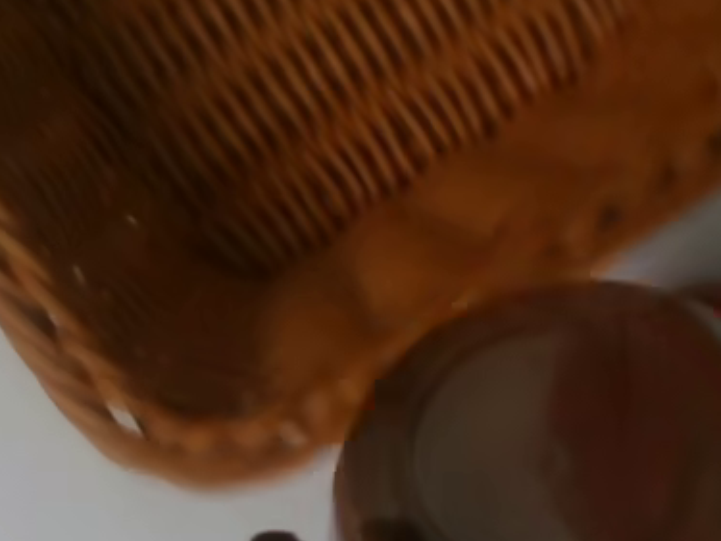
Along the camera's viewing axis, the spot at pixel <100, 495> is 0.283 metres out.
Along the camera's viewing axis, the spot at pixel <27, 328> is 0.205 metres out.
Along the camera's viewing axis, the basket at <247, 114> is 0.263 metres out.
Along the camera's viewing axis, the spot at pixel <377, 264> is 0.247 metres out.
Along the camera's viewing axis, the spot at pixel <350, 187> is 0.267 metres out.
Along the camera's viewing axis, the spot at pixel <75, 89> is 0.252 metres out.
